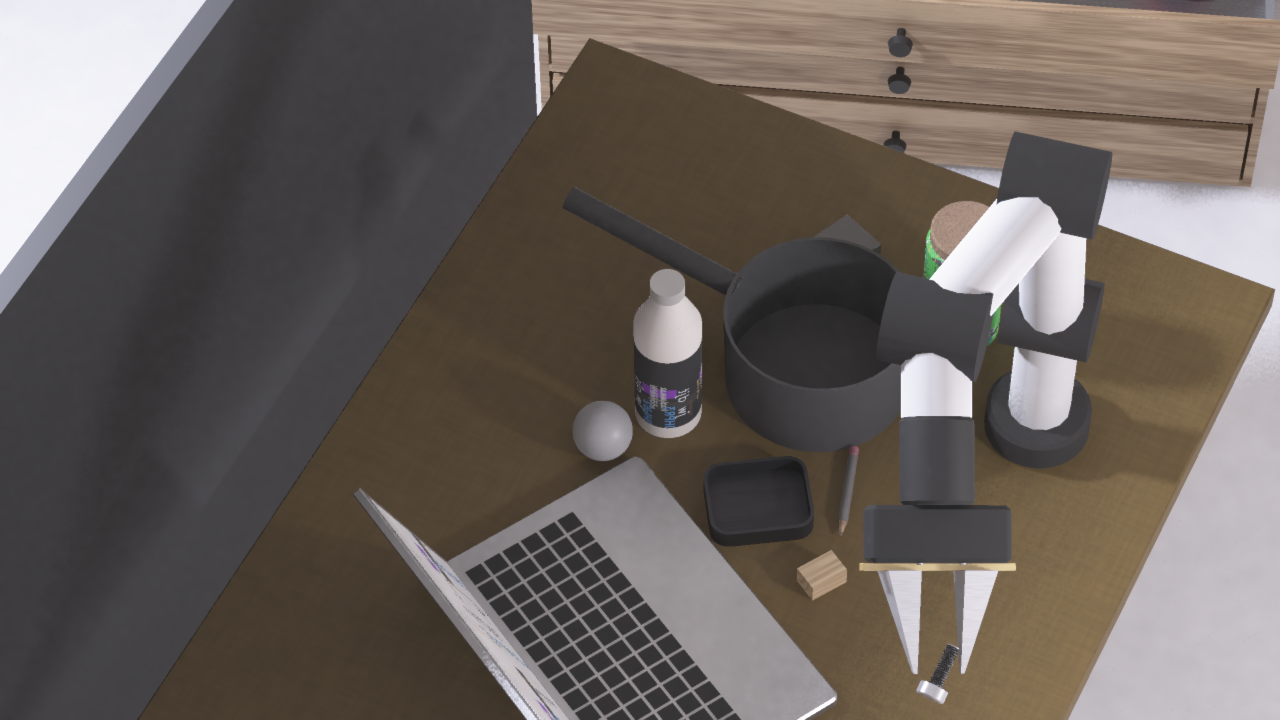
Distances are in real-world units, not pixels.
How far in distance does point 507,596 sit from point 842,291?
434 mm

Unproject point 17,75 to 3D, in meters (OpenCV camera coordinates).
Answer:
(-0.769, -0.351, 4.615)

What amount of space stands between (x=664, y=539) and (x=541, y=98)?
1355 mm

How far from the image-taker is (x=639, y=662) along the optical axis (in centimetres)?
316.1

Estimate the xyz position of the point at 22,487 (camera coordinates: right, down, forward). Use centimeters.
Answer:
(-48.5, 10.0, 293.5)

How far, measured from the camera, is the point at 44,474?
2964 millimetres

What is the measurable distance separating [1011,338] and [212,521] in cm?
73.4

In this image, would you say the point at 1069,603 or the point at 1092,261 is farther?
the point at 1092,261

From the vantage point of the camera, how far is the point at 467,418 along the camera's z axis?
333.0 centimetres

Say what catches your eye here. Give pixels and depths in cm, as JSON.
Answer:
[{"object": "laptop", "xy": [615, 611], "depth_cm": 319.2}, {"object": "bolt", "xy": [939, 676], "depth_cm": 285.5}]

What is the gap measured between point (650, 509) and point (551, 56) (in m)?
1.303

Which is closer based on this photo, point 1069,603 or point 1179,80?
point 1069,603

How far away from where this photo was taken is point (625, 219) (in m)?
3.316

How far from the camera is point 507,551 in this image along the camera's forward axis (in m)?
3.230

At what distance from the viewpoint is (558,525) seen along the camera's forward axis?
3246mm

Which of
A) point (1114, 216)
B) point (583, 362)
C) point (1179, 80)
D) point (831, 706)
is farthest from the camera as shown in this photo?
point (1114, 216)

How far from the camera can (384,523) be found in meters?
3.044

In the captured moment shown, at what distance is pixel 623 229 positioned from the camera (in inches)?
130.46
